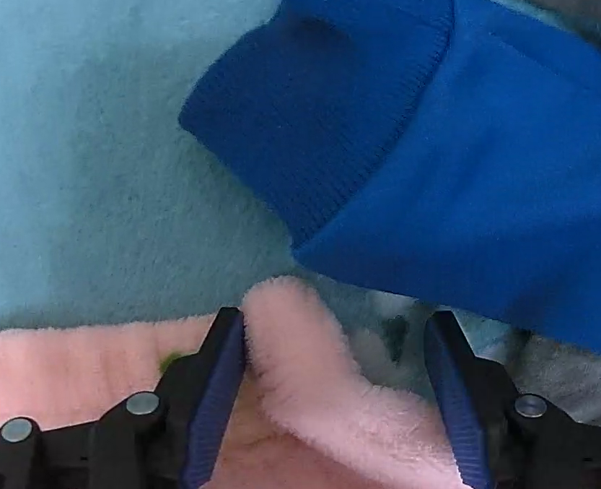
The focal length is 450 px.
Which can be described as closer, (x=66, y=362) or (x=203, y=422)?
(x=203, y=422)

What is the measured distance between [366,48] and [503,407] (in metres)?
0.083

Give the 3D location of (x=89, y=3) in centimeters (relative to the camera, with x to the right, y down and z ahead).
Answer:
(-6.3, -6.8, 10.6)

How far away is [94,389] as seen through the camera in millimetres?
106

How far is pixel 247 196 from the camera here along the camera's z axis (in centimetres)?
10.7

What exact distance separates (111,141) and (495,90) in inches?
3.85

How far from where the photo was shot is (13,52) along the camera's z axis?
4.26 inches

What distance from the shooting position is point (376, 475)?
9.2cm

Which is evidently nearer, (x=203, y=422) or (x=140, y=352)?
(x=203, y=422)

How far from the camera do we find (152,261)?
109mm

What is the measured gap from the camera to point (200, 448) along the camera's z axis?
0.074 m

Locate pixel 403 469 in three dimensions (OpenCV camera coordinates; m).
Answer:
(0.022, 0.051, 0.088)

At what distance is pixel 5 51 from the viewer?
108mm

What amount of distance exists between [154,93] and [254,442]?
9.3cm

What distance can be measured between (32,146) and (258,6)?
7.5 centimetres

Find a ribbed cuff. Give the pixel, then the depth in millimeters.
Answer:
[322, 98], 95 millimeters

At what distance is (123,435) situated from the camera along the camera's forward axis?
6.9cm
